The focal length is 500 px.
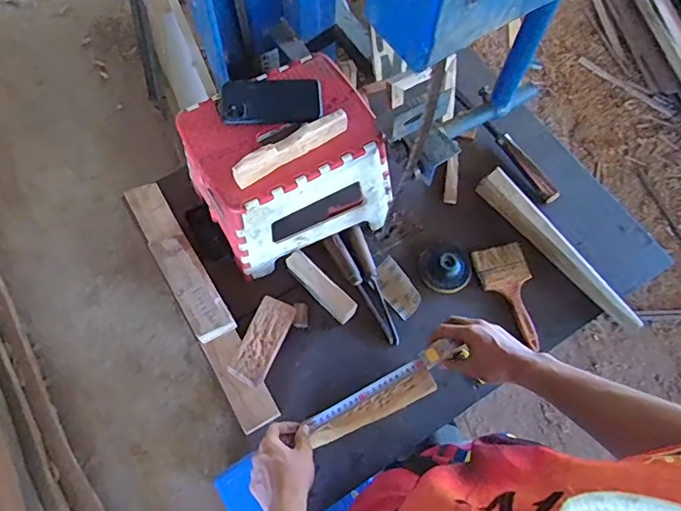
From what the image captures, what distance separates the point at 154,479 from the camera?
4.587 ft

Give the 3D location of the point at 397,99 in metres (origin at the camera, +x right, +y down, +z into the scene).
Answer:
(0.100, -0.270, 0.874)

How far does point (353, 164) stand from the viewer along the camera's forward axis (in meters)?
0.747

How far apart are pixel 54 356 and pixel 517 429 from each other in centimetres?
136.4

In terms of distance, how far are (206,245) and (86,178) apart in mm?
1174

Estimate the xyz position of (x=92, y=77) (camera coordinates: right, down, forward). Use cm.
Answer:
(-95.3, -68.7, 194.1)

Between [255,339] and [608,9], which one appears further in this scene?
[608,9]

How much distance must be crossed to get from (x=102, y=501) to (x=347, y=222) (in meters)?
1.071

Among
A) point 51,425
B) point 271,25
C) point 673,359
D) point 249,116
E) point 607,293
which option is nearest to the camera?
point 249,116

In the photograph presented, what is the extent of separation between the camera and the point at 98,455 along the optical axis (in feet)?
4.530

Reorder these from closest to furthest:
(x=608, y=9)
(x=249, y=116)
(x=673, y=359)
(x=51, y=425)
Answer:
(x=249, y=116) < (x=51, y=425) < (x=673, y=359) < (x=608, y=9)

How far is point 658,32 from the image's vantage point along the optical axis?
1.878 meters

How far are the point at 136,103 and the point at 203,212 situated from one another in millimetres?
1265

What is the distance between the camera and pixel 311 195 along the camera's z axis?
0.747m

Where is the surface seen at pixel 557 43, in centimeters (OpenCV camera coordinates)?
(88.1, -86.0, 204.3)

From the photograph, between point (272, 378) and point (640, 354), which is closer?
point (272, 378)

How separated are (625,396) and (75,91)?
219.6 cm

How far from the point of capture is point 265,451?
64.9cm

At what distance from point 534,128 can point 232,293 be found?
0.655 meters

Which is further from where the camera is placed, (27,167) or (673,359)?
(27,167)

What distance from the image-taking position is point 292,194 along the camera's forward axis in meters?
0.727

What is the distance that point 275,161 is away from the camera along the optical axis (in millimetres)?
707

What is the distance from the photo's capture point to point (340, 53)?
1193 millimetres
